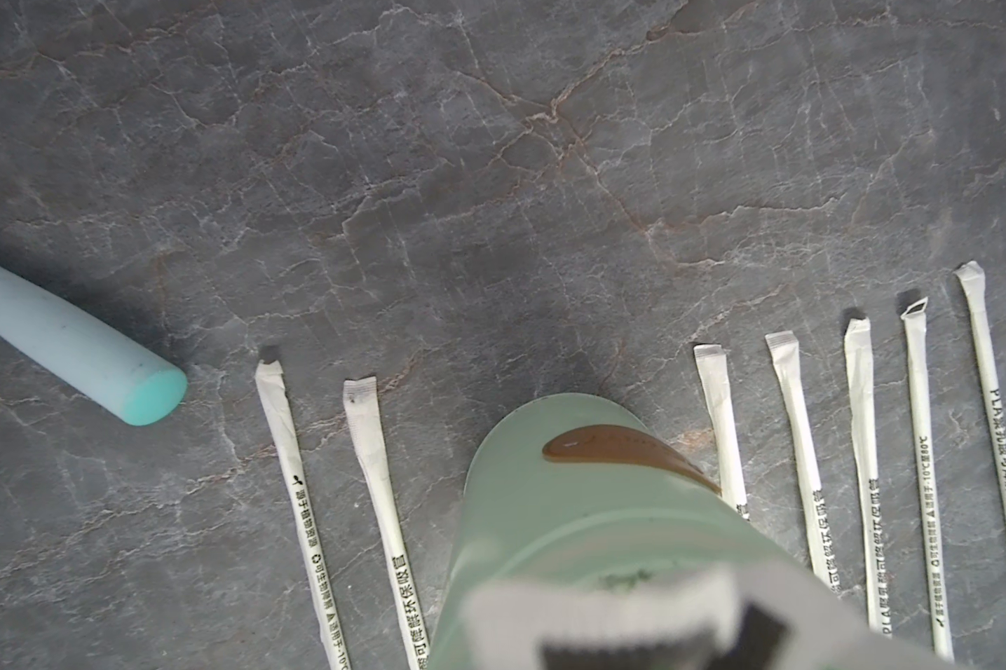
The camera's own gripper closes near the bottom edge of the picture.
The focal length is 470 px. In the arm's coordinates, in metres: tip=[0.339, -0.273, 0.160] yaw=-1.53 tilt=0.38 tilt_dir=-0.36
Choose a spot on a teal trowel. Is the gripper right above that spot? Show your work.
Teal trowel: at (92, 357)
Going straight down, the gripper lands at: (568, 649)
Gap right in the picture: about -0.164 m
Gap up in the picture: about 0.050 m
Picture right, in the arm's axes = (cos(yaw), sin(yaw)) = (cos(-1.53), sin(-1.53)) = (0.041, -0.999)
Picture up, in the arm's axes = (-sin(yaw), cos(yaw)) = (0.999, 0.041)
Move = gap right * picture right + gap up * picture up = -0.164 * (0.041, -0.999) + 0.050 * (0.999, 0.041) = (0.043, 0.166) m
Target = tip + move = (0.339, -0.273) + (0.043, 0.166) = (0.382, -0.107) m
Length of the move = sqrt(0.043^2 + 0.166^2) = 0.171 m
Lined up (within 0.02 m)? 0.171 >= 0.02, so no
